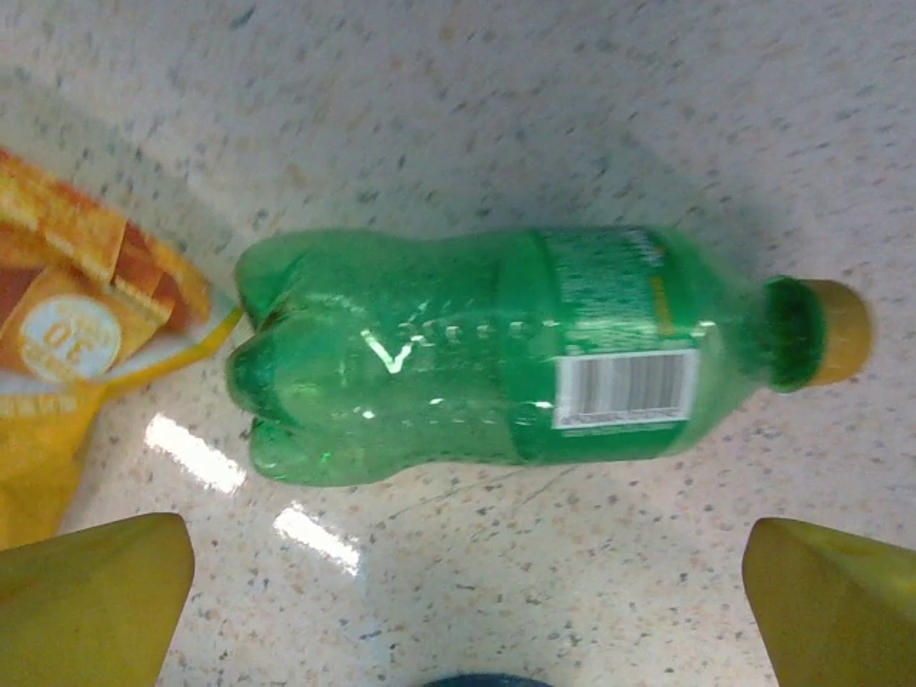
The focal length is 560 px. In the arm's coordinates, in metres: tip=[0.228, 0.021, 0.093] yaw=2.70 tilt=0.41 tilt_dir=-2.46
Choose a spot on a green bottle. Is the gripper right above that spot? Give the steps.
Green bottle: at (487, 351)
Spot straight below the gripper: (435, 468)
Offset right in the picture ≈ 0.010 m
Offset up in the picture ≈ 0.029 m
Picture right, in the arm's axes = (cos(yaw), sin(yaw)) = (cos(2.70), sin(2.70)) = (-0.904, 0.427)
Picture up, in the arm's axes = (-sin(yaw), cos(yaw)) = (-0.427, -0.904)
Move = offset right × picture right + offset up × picture up = 0.010 × (-0.904, 0.427) + 0.029 × (-0.427, -0.904) = (-0.021, -0.022) m
Target = tip + move = (0.228, 0.021) + (-0.021, -0.022) = (0.207, -0.001) m
Distance to move = √((-0.021)² + (-0.022)²) = 0.030 m
Lined up (within 0.02 m)? 0.030 ≥ 0.02, so no
